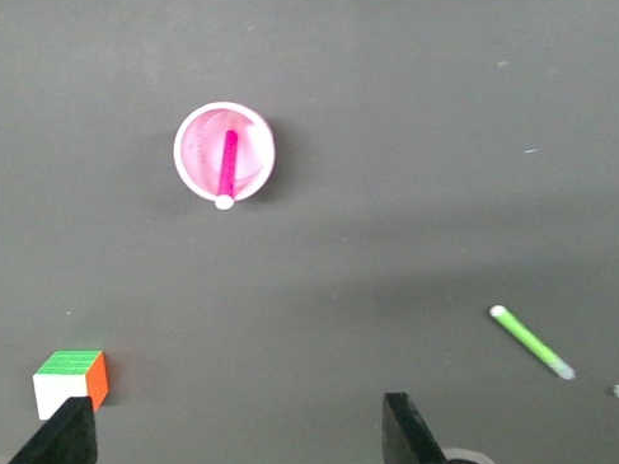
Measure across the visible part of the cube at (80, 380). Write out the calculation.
Actual size ≈ 8.0 cm
Edge pixels: (35, 387), (106, 377)
Size in the image = √((106 - 35)² + (387 - 377)²) = 72 px
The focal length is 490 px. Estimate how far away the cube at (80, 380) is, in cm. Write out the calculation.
Distance from the camera = focal length × actual size / size in the image = 490 × 8.0 / 72 = 54.4 cm
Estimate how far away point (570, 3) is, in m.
0.490
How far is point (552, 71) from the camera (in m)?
0.508
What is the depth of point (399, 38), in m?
0.505
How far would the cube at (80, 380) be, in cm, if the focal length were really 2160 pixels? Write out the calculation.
Distance from the camera = focal length × actual size / size in the image = 2160 × 8.0 / 72 = 240.0 cm
